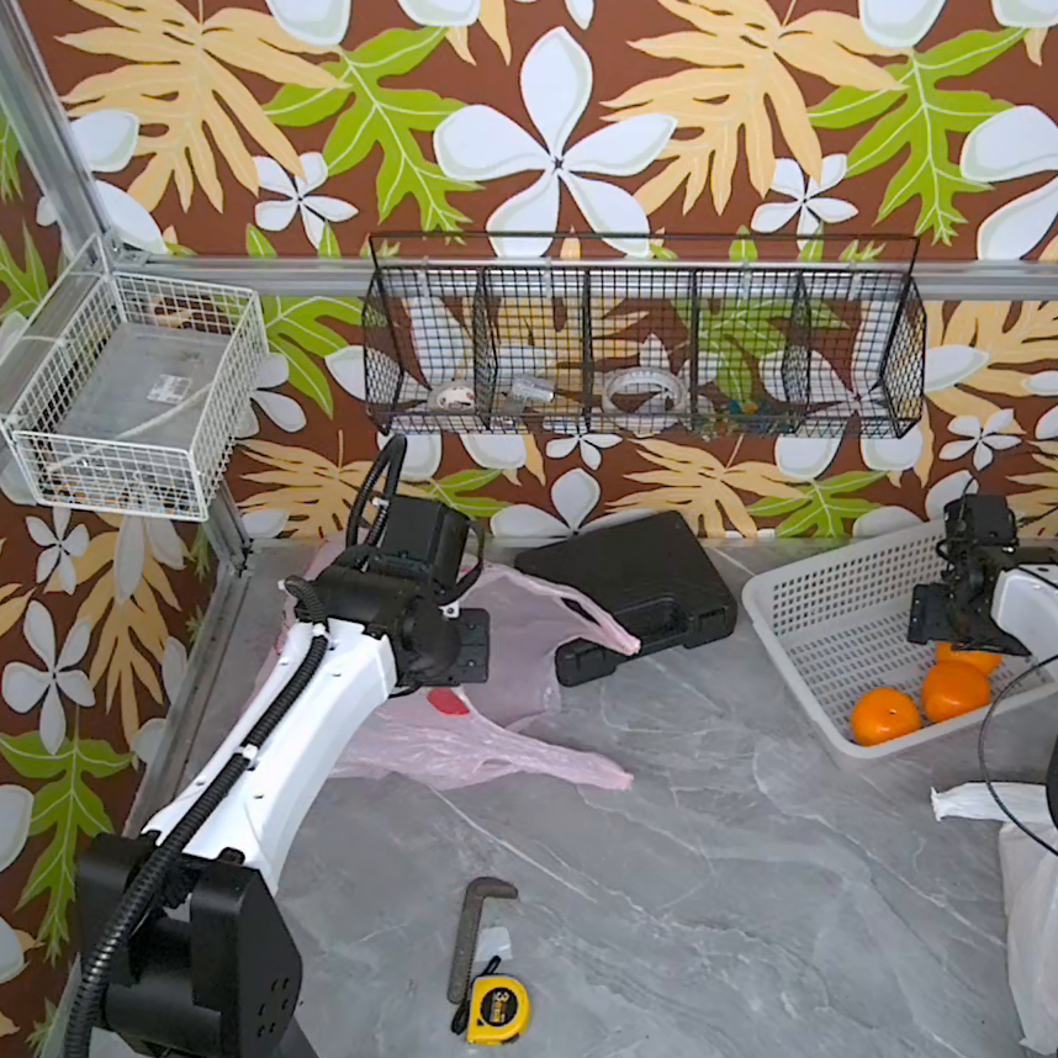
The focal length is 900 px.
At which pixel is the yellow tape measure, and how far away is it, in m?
(500, 1012), 0.823 m
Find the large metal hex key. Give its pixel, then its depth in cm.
(477, 890), 91.5 cm
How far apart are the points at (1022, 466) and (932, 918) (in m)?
0.605
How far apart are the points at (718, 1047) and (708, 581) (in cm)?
53.6
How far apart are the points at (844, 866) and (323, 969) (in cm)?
53.3
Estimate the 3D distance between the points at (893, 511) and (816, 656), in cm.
26.6
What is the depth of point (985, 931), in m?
0.899
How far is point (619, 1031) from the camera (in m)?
0.840
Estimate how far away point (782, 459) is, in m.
1.160
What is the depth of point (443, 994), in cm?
86.0
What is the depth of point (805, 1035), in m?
0.839
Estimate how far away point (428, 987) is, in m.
0.866
